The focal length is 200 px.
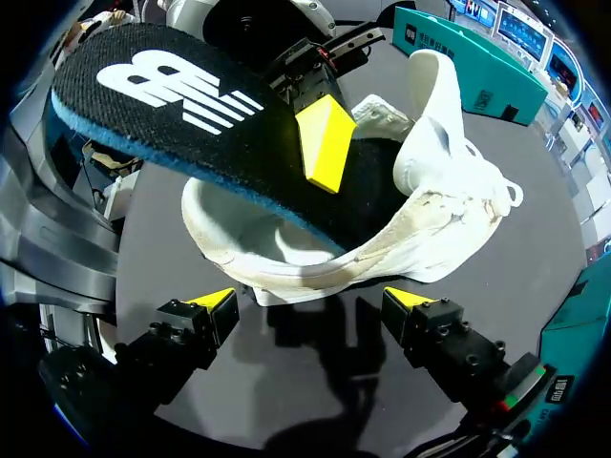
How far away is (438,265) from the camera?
0.133 m

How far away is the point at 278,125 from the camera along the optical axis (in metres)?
0.074

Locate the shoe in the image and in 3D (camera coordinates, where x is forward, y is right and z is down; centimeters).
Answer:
(439, 190), at (7.0, 5.3, -1.2)

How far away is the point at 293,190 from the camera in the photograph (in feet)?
0.236

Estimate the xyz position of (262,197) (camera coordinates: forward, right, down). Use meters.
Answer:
(0.060, -0.015, -0.007)

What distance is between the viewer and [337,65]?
0.109m

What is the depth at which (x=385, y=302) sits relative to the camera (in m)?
0.109

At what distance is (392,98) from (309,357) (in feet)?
1.214

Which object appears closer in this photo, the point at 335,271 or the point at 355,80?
the point at 335,271

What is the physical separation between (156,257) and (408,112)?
413mm

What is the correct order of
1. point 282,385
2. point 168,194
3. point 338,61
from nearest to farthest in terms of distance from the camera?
point 338,61, point 282,385, point 168,194

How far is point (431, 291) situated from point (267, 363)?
6.57 inches

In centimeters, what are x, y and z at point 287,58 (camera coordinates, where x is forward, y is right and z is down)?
(10.3, -1.5, -10.7)

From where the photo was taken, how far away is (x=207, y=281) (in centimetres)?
18.5

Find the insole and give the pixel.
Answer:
[182,95]

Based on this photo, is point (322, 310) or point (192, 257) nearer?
point (322, 310)

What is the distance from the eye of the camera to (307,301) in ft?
0.558

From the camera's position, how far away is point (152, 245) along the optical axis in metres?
0.208

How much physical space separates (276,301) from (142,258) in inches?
8.03
